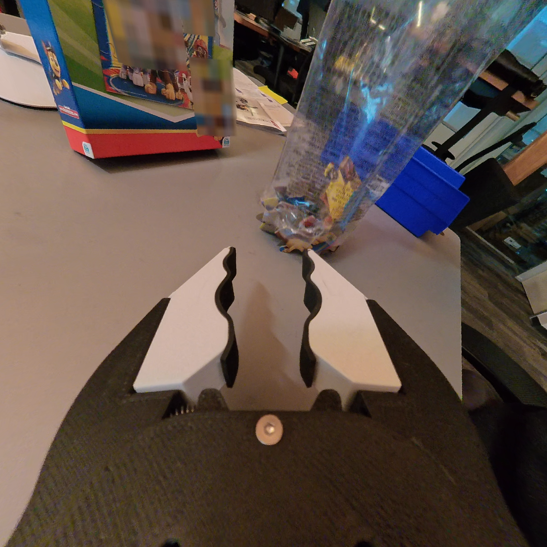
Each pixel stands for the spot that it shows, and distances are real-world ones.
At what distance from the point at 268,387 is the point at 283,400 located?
13 millimetres

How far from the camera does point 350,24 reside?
0.133 metres

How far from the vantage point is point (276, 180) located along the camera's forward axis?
21.7 centimetres

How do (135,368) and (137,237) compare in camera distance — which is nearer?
(135,368)

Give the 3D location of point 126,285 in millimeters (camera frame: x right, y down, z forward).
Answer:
(-106, 8, 166)

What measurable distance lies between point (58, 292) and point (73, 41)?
0.181 m

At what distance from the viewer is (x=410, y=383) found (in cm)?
6.4

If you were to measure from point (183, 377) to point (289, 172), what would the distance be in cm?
19.1

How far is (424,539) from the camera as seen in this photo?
1.46 inches

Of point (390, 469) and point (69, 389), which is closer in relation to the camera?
point (390, 469)

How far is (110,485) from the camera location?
0.139 feet

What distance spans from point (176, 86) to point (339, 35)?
0.179 m

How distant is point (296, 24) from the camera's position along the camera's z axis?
3.557m

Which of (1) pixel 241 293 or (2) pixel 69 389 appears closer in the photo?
(2) pixel 69 389

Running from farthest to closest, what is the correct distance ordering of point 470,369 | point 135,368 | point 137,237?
point 470,369 → point 137,237 → point 135,368

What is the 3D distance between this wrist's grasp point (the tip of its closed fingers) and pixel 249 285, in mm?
69

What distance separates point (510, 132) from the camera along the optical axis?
180.54 inches

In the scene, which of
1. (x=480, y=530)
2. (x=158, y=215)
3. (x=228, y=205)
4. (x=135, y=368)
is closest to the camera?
(x=480, y=530)

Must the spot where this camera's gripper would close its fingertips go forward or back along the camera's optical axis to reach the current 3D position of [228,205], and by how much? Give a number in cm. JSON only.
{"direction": "forward", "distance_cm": 11.8}

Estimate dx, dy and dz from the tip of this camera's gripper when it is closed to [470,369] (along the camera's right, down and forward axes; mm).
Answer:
(365, 193, 274)

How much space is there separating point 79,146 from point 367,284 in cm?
33.6

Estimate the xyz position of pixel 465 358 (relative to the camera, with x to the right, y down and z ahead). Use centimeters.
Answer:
(36.3, 16.2, 43.5)

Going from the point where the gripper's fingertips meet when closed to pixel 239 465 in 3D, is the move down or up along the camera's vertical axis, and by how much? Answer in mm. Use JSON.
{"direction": "down", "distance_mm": 52}

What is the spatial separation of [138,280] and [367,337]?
16.3 centimetres

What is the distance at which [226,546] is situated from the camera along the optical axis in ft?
0.120

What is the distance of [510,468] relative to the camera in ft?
0.712

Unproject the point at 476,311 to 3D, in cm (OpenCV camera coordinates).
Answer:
(174.2, 32.4, 197.2)
